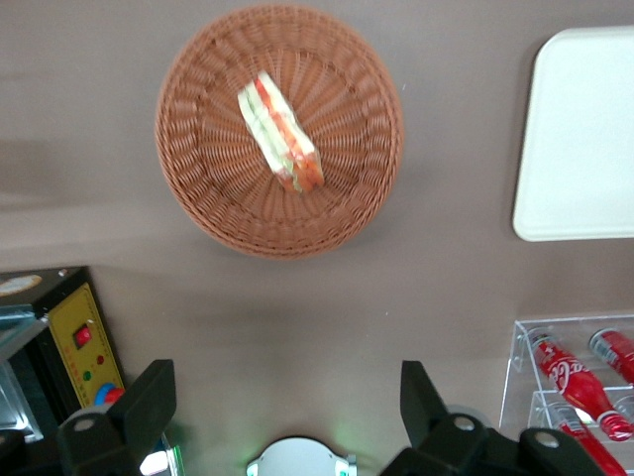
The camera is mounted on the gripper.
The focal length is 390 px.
For a straight-on approach to the sandwich seen at (x=279, y=131), what lateral and vertical repositioning does the gripper need first?
A: right 2.9 cm, down 12.8 cm B: left 2.9 cm, down 12.8 cm C: left 2.9 cm, up 12.8 cm D: right 2.9 cm, up 12.8 cm
C: left 2.9 cm, up 12.8 cm
Estimate the distance from the fingertips to the basket seen at (x=198, y=178).
A: 67.9 cm B: 13.3 cm C: 22.9 cm D: 39.4 cm
D: 39.4 cm
Would the hand remain short of the sandwich seen at (x=279, y=131) following a 11 cm forward move along its axis?
A: No B: Yes
B: Yes
